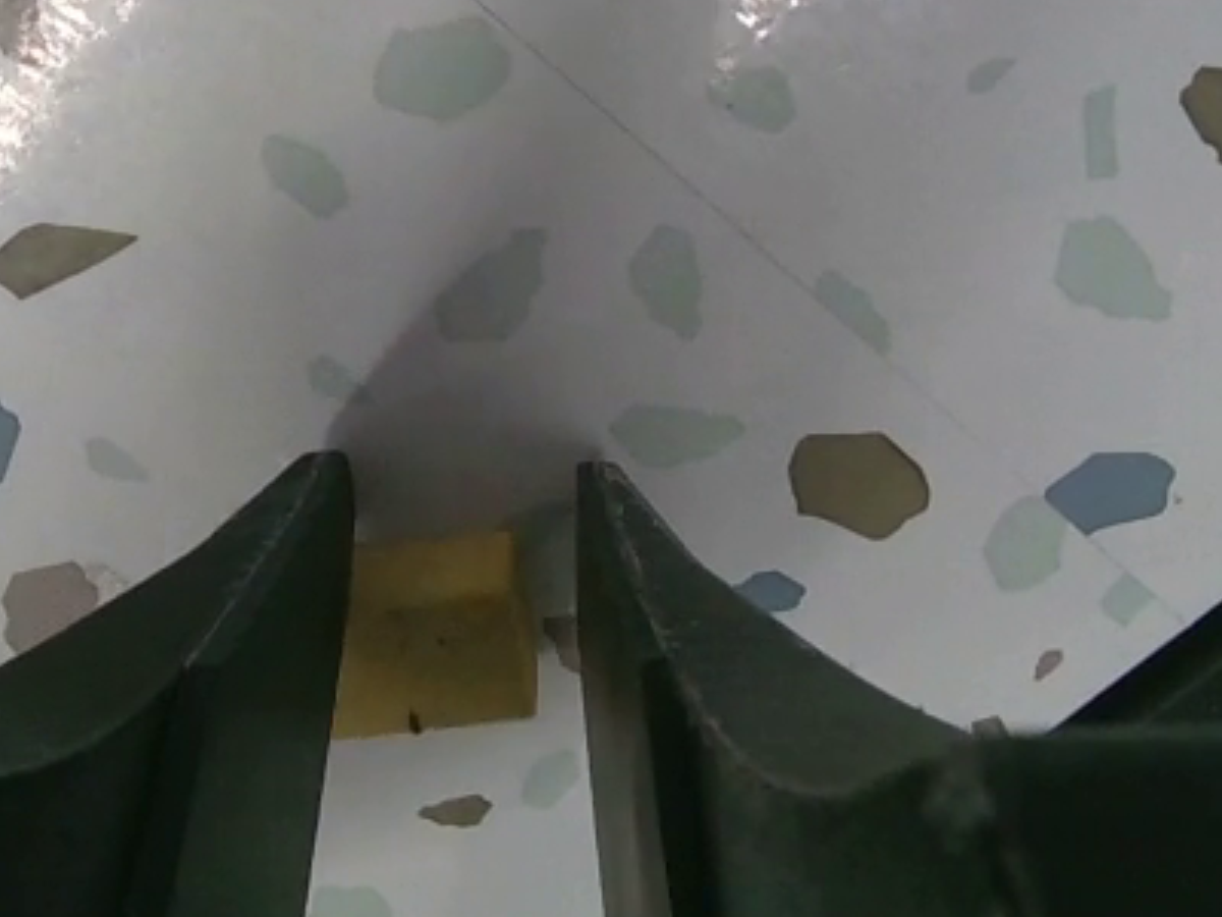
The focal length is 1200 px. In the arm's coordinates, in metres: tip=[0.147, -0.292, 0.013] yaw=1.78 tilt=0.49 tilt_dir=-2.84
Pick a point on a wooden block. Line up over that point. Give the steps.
Wooden block: at (441, 628)
Where the gripper would land: (462, 470)
Error right in the picture ≈ -0.002 m
Error up in the picture ≈ -0.014 m
Picture right, in the arm's axes = (cos(yaw), sin(yaw)) = (cos(1.78), sin(1.78)) = (-0.208, 0.978)
Picture up, in the arm's axes = (-sin(yaw), cos(yaw)) = (-0.978, -0.208)
Move = error right × picture right + error up × picture up = -0.002 × (-0.208, 0.978) + (-0.014) × (-0.978, -0.208) = (0.014, 0.001) m
Target = tip + move = (0.147, -0.292) + (0.014, 0.001) = (0.161, -0.291) m
Length of the move = √(0.014² + 0.001²) = 0.014 m
Already lined up (within 0.02 m)? 0.014 < 0.02, so yes
